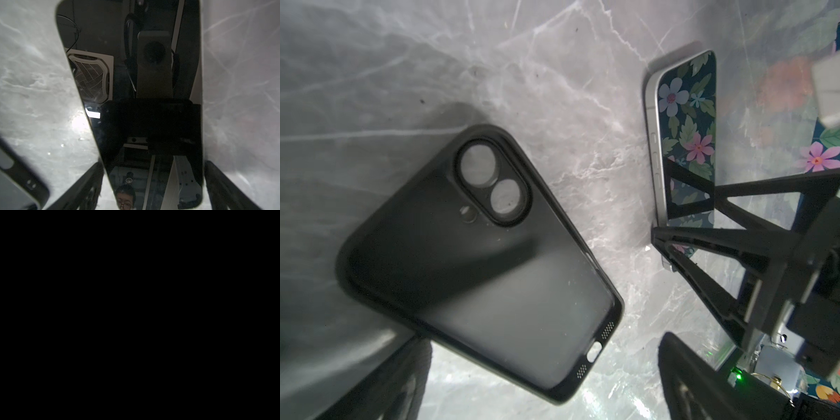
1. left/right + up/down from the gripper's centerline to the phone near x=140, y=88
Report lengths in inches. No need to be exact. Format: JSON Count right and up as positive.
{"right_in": 0, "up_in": 2}
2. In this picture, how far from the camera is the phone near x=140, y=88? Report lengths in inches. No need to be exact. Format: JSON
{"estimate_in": 3}
